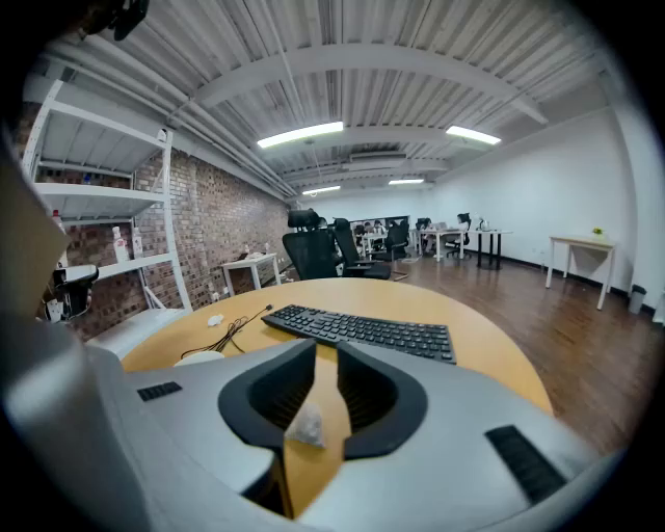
Q: In this picture, how far from the camera is pixel (269, 223)? In cm, please.
A: 378 cm
Q: Given pixel (288, 277) and pixel (313, 191), return the one closer to the camera.
A: Pixel (288, 277)
Q: Figure out the depth difference between pixel (452, 140) and the closer pixel (352, 314)
In cm, please.
A: 175 cm
Q: More than 500 cm between the camera and pixel (395, 251)? Write 1 for yes and 0 for no.
A: 0
Q: Give me the direct distance from pixel (269, 223) to pixel (452, 140). In cm, please.
A: 453 cm
